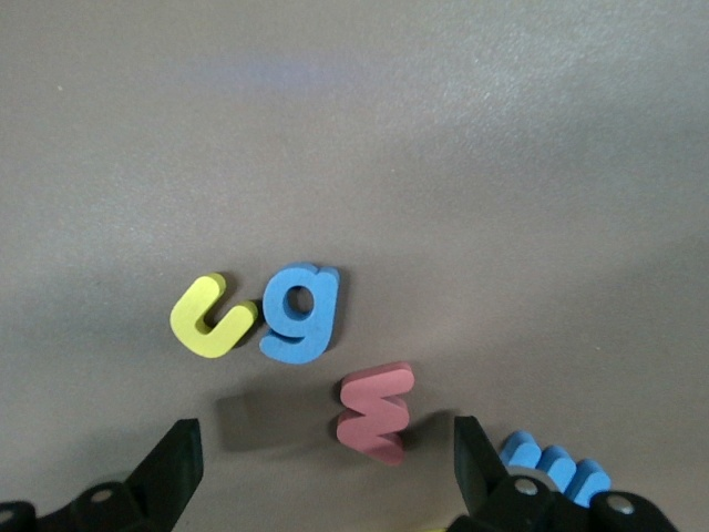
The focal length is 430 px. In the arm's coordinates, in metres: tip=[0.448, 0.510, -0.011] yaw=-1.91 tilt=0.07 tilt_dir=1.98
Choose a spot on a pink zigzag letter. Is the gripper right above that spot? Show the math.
Pink zigzag letter: at (368, 427)
Spot straight below the gripper: (328, 423)
Offset right in the image ~ 0.016 m
Offset up in the image ~ 0.007 m
Image right, in the arm's axes = (cos(yaw), sin(yaw)) = (cos(-1.91), sin(-1.91)) = (-0.333, -0.943)
Image up, in the arm's axes = (-sin(yaw), cos(yaw)) = (0.943, -0.333)
Move = offset right * image right + offset up * image up = 0.016 * (-0.333, -0.943) + 0.007 * (0.943, -0.333) = (0.001, -0.017) m
Goal = tip + move = (0.448, 0.510) + (0.001, -0.017) = (0.449, 0.493) m
Distance to move = sqrt(0.001**2 + (-0.017)**2) = 0.017 m
Lined up (within 0.02 m)? 0.017 < 0.02, so yes
